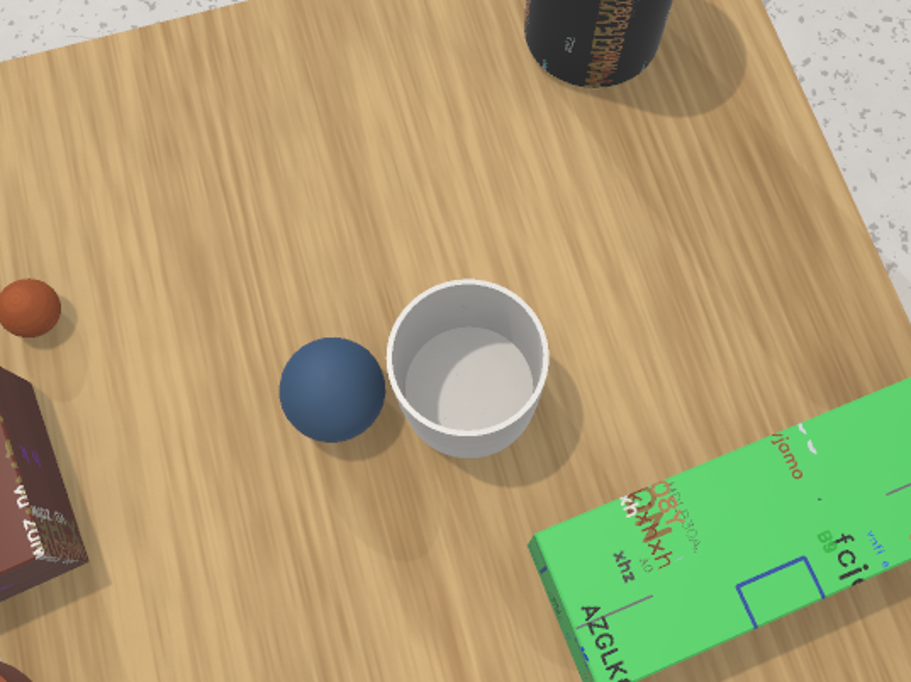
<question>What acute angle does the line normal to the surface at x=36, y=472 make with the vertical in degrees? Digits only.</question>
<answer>90</answer>
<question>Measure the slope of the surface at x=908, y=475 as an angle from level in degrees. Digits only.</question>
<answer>0</answer>
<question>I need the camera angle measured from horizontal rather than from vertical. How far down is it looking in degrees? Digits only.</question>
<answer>74</answer>
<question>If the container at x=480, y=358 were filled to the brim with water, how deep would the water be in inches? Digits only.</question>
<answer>2</answer>
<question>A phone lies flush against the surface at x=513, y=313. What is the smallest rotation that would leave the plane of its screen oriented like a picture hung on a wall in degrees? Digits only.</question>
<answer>1</answer>
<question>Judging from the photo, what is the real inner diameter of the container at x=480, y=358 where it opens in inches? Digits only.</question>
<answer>2</answer>
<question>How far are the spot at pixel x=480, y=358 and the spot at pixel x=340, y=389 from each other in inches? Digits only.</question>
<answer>3</answer>
